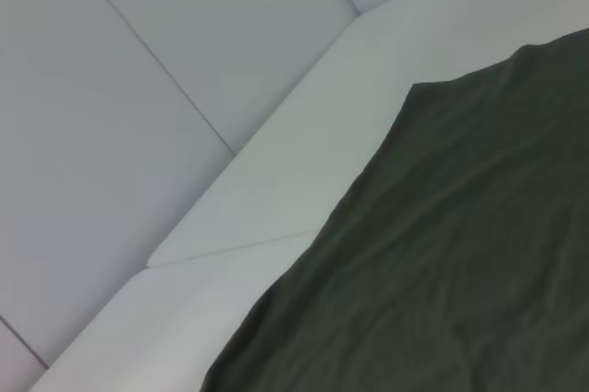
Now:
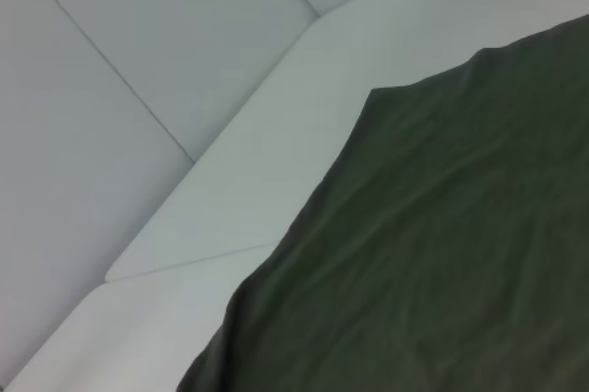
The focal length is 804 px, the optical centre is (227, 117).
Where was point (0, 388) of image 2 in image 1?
[45, 366]
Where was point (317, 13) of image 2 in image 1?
[358, 11]
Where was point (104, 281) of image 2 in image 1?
[146, 266]
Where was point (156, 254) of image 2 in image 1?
[197, 241]
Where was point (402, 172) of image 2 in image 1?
[441, 163]
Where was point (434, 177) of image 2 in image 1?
[473, 168]
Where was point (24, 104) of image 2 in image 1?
[73, 93]
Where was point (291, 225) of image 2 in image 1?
[331, 213]
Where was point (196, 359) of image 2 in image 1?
[237, 337]
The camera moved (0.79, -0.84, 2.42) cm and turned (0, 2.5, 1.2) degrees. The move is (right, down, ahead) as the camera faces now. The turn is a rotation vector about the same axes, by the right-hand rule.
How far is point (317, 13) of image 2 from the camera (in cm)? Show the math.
In image 1: (358, 11)
Lens distortion: small
Corrected for the turn = (358, 11) rotated by (0, -2.5, -1.2) degrees = (320, 9)
Shift in y = 9 − 13 = -4 px, too small to triangulate
Depth by eye ≈ 126.8 cm
